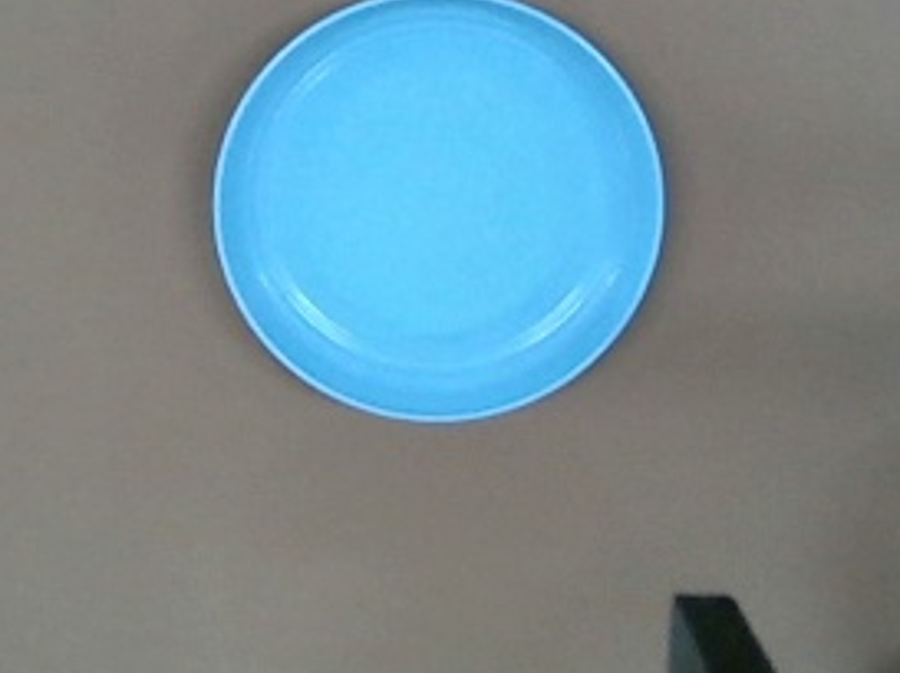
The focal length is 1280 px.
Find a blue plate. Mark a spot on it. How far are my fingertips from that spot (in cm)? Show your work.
Where the fingertips would meet: at (306, 624), depth ≈ 16.4 cm
Blue plate: at (436, 179), depth ≈ 57.8 cm
Forward = object depth - fingertip depth = 57.8 - 16.4 = 41.4 cm
Right of the fingertips ≈ 3.2 cm
Down from the fingertips ≈ -5.1 cm
Distance = sqrt(forward^2 + right^2 + down^2) = sqrt(41.4^2 + 3.2^2 + (-5.1)^2) = 41.8 cm
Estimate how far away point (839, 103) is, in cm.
57.9
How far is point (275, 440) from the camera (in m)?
0.620
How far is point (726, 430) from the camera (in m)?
0.617
